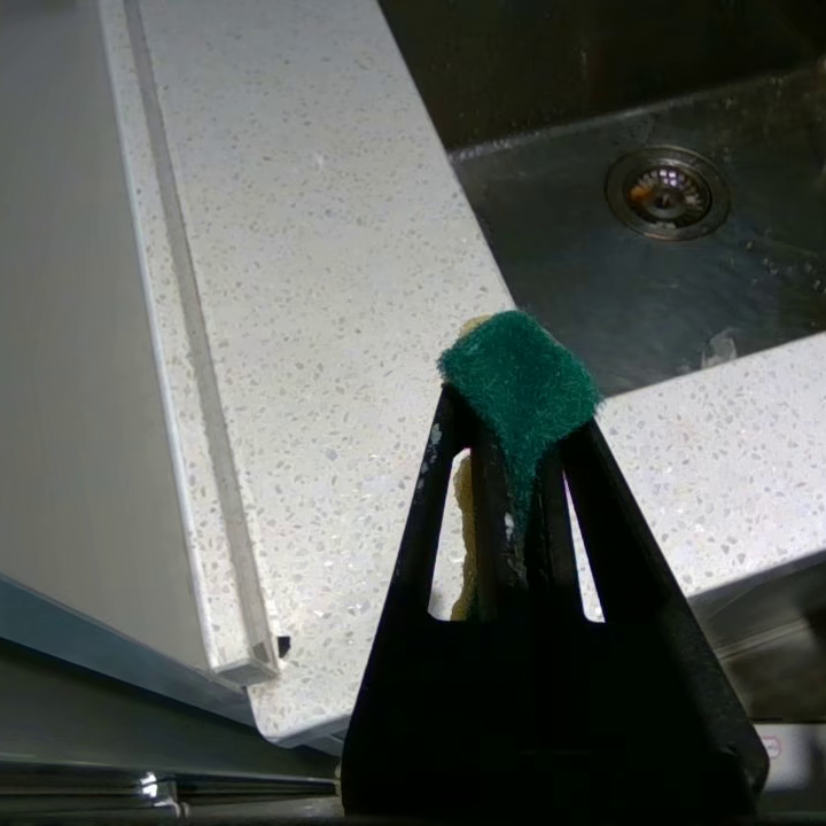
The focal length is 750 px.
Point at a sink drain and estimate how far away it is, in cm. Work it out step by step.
Position in the image: (664, 181)
Endpoints: (607, 193), (727, 193)
Span in pixels = 727 - 607 = 120 px
Real span ≈ 11.6 cm
Depth = focal length * real span / span in pixels = 750 * 11.6 / 120 = 72.5 cm
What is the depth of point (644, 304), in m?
0.655
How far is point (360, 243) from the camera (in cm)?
40.6
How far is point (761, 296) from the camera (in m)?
0.657
